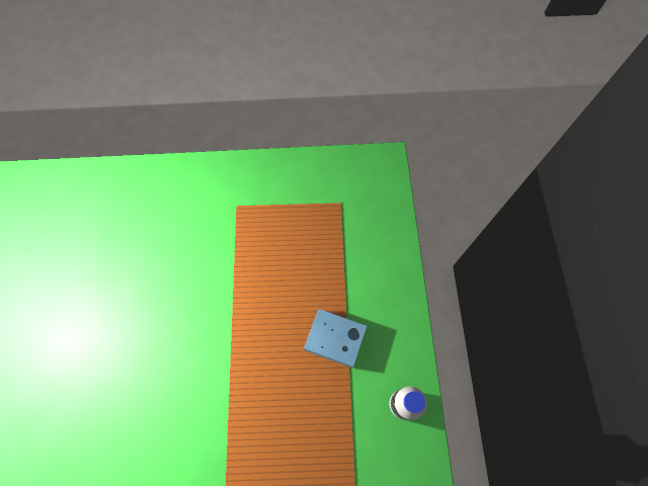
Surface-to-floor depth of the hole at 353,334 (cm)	2
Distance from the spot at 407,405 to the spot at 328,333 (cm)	18
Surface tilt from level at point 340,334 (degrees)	0
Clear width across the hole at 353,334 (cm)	2
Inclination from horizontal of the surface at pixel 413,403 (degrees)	1
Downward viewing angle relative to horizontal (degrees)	69
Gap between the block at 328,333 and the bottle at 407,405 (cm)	8
